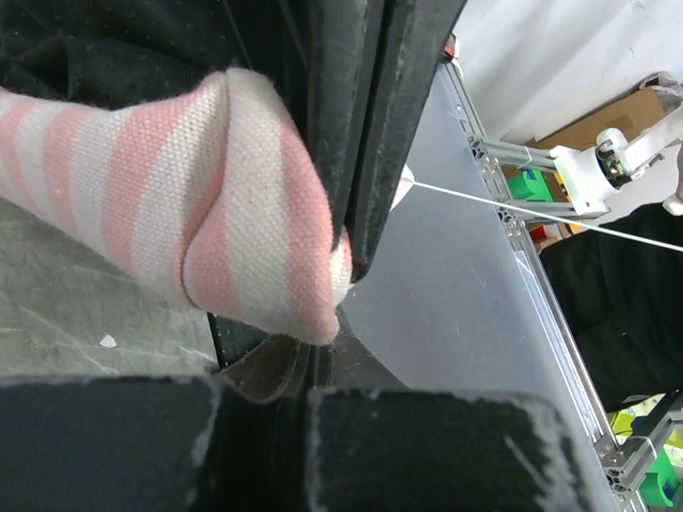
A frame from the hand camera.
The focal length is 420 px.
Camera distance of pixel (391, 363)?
42.4 centimetres
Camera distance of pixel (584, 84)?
140.1 centimetres
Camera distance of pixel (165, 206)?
6.5 centimetres
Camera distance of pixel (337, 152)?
6.3 centimetres
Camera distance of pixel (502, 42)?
105.6 centimetres
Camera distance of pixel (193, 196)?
6.5 centimetres
